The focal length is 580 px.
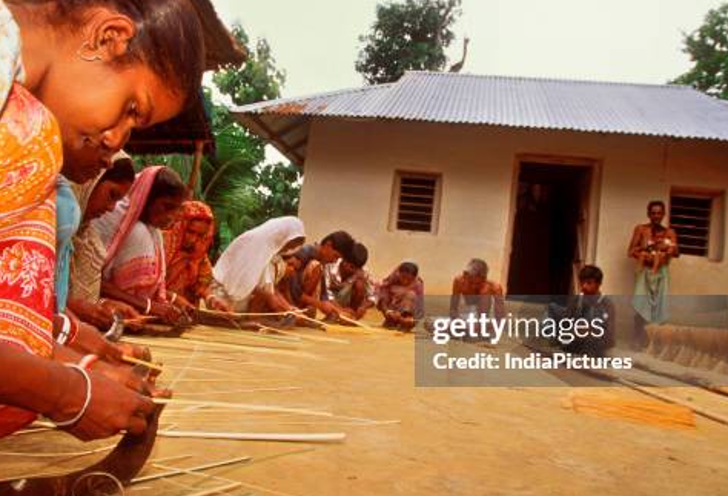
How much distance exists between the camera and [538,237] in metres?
13.1

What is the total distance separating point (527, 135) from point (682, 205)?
2.56 meters

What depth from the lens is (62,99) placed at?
3.03 ft

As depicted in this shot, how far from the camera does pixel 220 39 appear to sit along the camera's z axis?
4.88 metres

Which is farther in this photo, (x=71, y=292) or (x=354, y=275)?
(x=354, y=275)

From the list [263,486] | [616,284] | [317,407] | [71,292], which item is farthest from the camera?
[616,284]

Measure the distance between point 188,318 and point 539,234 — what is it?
10588 mm

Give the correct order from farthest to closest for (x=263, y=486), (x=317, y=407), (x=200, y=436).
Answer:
(x=317, y=407), (x=200, y=436), (x=263, y=486)

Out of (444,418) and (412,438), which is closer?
(412,438)

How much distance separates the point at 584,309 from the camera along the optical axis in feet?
19.4

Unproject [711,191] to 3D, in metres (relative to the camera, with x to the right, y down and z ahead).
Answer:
(5.10, -0.84, 8.77)

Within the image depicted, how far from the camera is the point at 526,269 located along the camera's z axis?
13.3 meters

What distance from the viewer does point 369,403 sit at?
230 centimetres

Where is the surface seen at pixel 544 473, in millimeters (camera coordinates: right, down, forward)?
(484, 608, 1601)

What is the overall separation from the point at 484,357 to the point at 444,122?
15.2 feet

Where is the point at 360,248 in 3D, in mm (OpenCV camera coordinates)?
(-51, -2, 6831)

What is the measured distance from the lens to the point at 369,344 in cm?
472

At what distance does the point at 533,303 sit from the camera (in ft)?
33.0

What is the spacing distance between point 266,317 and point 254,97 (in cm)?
1285

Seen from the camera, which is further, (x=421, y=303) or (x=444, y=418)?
(x=421, y=303)

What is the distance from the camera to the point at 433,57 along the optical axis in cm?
1937

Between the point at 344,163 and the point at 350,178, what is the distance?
27 centimetres

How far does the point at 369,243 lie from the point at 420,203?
1.07m
